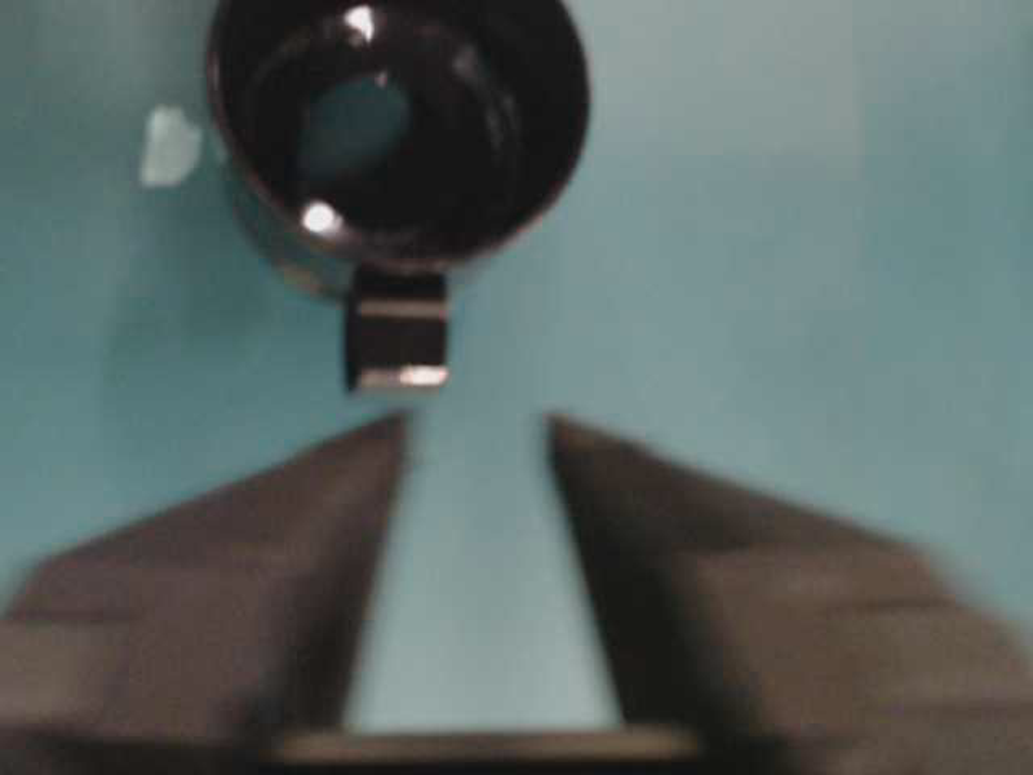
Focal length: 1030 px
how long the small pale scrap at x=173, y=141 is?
I'd guess 0.019 meters.
